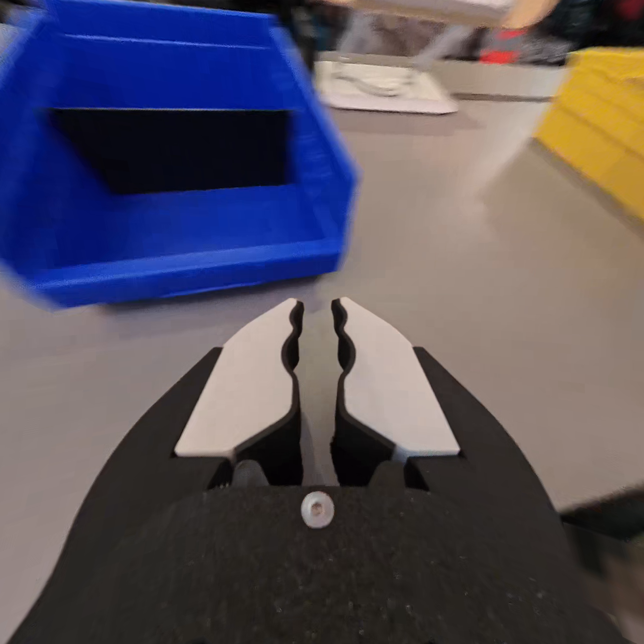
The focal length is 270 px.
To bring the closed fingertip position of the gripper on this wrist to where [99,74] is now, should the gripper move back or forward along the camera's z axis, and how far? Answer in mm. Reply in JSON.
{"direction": "forward", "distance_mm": 144}

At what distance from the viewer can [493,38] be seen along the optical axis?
9.610ft

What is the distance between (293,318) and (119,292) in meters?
0.14

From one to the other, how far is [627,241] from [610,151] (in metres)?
0.14

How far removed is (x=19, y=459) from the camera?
16.4cm

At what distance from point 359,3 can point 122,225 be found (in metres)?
0.37

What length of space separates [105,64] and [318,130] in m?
0.27

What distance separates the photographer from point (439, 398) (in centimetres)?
7.5

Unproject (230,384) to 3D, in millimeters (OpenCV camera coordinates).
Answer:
(-27, 18, 79)

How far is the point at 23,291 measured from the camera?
0.718ft

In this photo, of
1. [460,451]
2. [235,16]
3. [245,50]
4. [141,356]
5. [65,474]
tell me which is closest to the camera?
[460,451]

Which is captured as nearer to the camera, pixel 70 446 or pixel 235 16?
pixel 70 446

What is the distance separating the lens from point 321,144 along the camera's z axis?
20.7 cm

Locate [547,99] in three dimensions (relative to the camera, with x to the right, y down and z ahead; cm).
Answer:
(43.8, -43.1, 52.3)

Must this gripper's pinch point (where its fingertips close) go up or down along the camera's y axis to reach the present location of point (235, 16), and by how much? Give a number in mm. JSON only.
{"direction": "up", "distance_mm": 305}

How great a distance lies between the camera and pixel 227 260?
18.8 cm

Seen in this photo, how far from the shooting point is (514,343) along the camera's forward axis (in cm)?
23.5

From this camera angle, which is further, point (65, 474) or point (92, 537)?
point (65, 474)

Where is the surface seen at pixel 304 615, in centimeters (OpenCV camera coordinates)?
(-0.2, 4.1, 3.8)

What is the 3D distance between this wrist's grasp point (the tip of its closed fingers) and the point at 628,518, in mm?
244

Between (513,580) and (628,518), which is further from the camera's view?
(628,518)

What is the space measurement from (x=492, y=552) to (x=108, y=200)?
35.5 centimetres

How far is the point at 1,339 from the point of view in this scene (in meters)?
0.20

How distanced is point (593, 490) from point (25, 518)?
35.0 cm

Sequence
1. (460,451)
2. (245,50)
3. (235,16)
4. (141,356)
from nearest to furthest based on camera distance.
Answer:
(460,451) < (141,356) < (235,16) < (245,50)

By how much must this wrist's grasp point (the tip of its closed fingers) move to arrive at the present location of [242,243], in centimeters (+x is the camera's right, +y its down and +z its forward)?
(-7.6, -6.6, 11.9)

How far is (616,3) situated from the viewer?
1.82 meters
